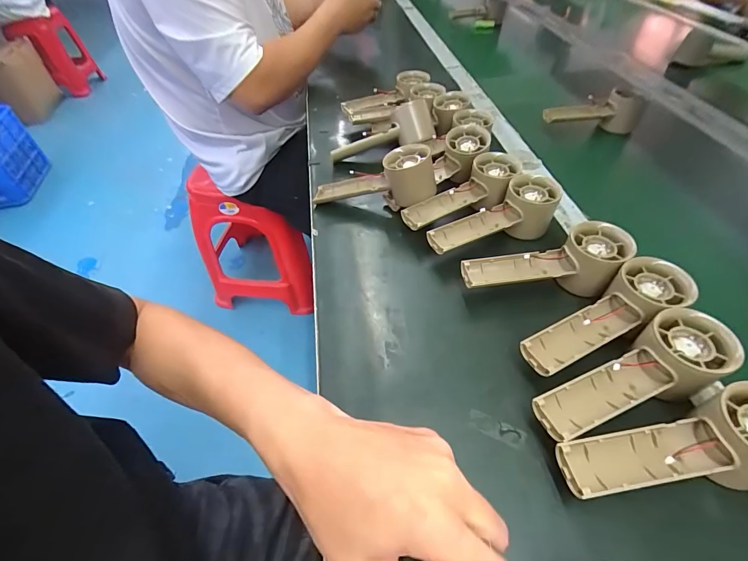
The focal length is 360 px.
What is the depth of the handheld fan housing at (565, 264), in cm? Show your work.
Edges: (468, 288), (631, 235)
True size: about 17.2 cm
Size in the image = sqrt((631 - 468)^2 + (288 - 235)^2) = 171 px
Distance = focal length * true size / size in the image = 360 * 17.2 / 171 = 36.2 cm
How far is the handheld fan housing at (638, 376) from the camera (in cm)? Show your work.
Edges: (541, 424), (727, 327)
True size: about 16.4 cm
Size in the image = sqrt((727 - 541)^2 + (424 - 327)^2) = 210 px
Distance = focal length * true size / size in the image = 360 * 16.4 / 210 = 28.1 cm
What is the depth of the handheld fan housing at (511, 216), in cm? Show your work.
Edges: (437, 253), (554, 180)
True size: about 15.8 cm
Size in the image = sqrt((554 - 437)^2 + (253 - 180)^2) = 138 px
Distance = focal length * true size / size in the image = 360 * 15.8 / 138 = 41.2 cm
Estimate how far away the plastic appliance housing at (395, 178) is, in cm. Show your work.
Edges: (313, 203), (432, 157)
True size: about 16.2 cm
Size in the image = sqrt((432 - 313)^2 + (203 - 157)^2) = 128 px
Distance = focal length * true size / size in the image = 360 * 16.2 / 128 = 45.6 cm
